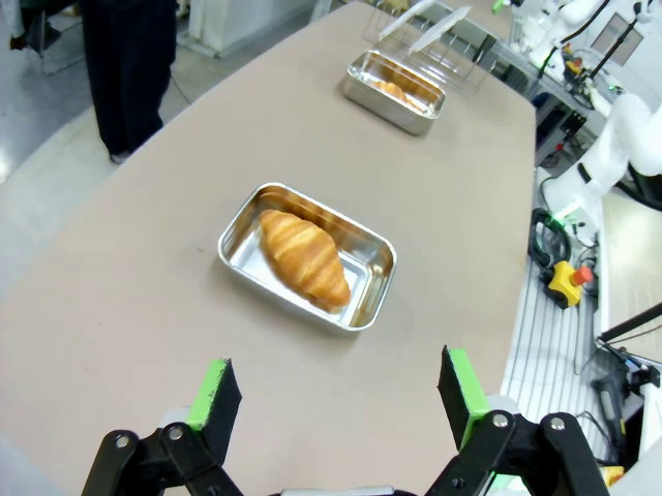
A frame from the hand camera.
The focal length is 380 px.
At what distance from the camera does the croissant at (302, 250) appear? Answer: 417 mm
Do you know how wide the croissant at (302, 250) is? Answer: 72 mm
